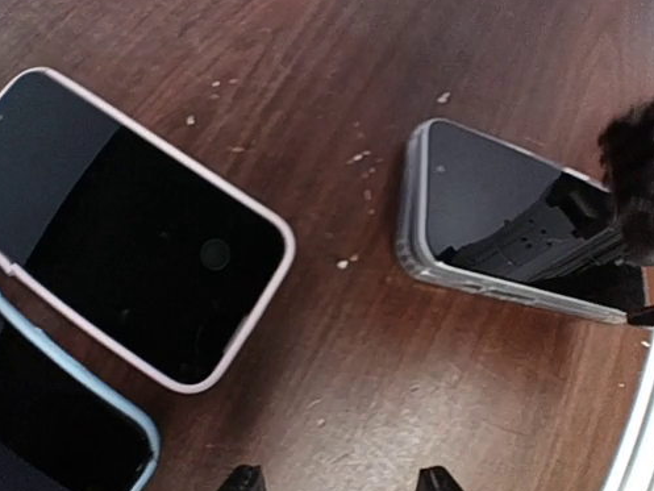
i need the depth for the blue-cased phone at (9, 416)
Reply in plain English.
The blue-cased phone at (9, 416) sits 128 mm from the camera.
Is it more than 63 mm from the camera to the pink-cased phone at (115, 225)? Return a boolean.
true
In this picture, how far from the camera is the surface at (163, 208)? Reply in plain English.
The camera is separated from the surface at (163, 208) by 159 mm.
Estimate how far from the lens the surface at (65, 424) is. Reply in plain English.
The surface at (65, 424) lies at roughly 133 mm from the camera.
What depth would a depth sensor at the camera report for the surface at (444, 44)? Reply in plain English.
From where the picture was taken, the surface at (444, 44) is about 224 mm away.
